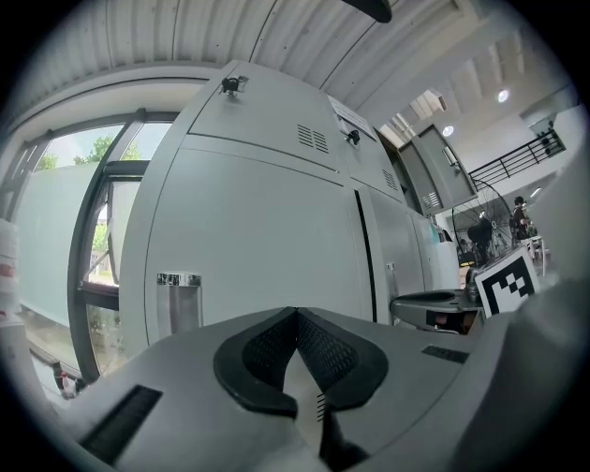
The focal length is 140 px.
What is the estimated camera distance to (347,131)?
0.34 meters

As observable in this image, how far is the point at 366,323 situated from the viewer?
0.245 ft

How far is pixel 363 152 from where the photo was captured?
0.34 meters

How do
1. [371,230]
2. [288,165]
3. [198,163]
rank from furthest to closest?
[371,230] > [288,165] > [198,163]

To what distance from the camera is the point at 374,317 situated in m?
0.20

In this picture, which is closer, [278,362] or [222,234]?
[278,362]

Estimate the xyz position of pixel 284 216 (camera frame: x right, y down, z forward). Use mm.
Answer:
(-13, -24, 171)

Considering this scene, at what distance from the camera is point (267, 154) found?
0.19 meters

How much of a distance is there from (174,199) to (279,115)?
0.24 metres

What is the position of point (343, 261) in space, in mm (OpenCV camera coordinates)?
(69, 37, 194)

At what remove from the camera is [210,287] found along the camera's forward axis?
0.12m

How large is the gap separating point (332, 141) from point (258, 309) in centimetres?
34.6

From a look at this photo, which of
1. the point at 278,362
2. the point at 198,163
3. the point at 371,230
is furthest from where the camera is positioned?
the point at 371,230

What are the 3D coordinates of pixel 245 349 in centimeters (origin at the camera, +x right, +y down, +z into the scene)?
(-2.3, 5.3, 5.3)

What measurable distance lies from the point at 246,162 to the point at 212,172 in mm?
47

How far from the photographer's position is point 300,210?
184 mm

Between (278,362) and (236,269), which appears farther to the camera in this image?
(236,269)

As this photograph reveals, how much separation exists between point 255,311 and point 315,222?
13.1 centimetres

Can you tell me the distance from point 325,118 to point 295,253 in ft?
1.21

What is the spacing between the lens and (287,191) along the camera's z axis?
0.18 metres

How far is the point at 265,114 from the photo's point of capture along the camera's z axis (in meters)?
0.21

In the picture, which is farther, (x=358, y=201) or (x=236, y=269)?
(x=358, y=201)

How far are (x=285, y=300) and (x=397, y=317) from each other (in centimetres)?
17.7
